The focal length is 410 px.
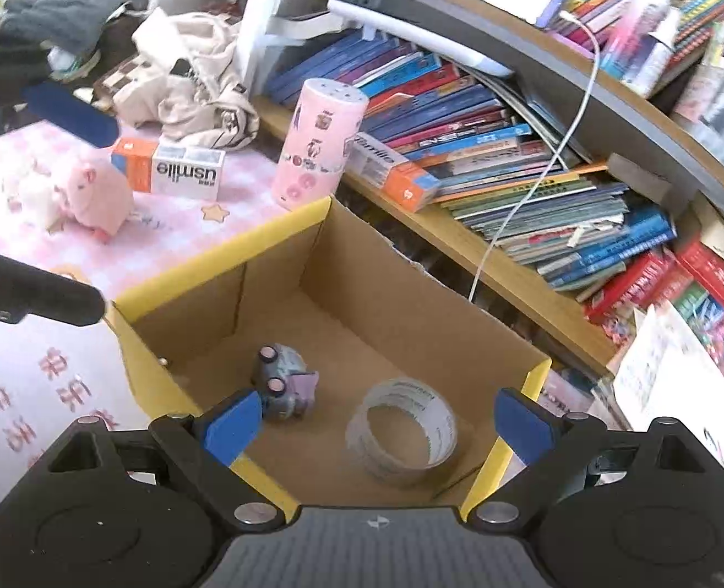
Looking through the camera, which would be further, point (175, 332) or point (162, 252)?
point (162, 252)

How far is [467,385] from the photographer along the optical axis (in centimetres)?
35.7

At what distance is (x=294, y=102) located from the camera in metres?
0.640

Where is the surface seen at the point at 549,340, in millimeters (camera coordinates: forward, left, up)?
(520, -256, -63)

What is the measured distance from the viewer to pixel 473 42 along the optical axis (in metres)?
0.556

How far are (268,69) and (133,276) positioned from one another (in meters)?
0.434

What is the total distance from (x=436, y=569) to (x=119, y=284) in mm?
405

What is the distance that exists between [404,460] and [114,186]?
388 millimetres

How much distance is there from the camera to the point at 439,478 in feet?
1.032

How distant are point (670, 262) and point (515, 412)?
49.0cm

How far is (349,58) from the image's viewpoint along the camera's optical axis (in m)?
0.554

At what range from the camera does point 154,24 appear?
48.0 centimetres

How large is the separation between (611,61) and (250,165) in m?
0.499

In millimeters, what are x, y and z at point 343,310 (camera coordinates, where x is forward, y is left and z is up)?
(409, 19, -16)

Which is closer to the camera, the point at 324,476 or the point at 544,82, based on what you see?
the point at 324,476

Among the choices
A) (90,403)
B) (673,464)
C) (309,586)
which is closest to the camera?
(309,586)

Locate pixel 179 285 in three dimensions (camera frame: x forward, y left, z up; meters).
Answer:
(0.254, 0.121, 0.006)

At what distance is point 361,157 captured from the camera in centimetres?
55.4

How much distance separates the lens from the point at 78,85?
0.539 meters

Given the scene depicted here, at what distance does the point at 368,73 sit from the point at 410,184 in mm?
187

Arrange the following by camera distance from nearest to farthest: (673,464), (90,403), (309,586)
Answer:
(309,586) → (673,464) → (90,403)

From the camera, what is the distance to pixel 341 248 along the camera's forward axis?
375 mm

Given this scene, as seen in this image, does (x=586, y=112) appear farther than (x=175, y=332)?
Yes
